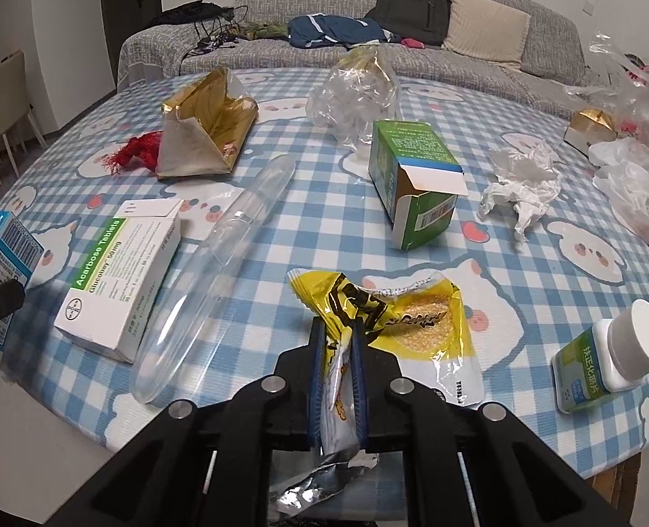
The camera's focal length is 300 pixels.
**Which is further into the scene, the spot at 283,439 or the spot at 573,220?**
The spot at 573,220

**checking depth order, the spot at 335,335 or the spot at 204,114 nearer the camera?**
The spot at 335,335

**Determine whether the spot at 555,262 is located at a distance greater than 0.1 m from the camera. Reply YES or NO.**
YES

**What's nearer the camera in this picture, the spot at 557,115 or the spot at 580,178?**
The spot at 580,178

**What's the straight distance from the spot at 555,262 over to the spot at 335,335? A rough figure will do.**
Around 0.20 m

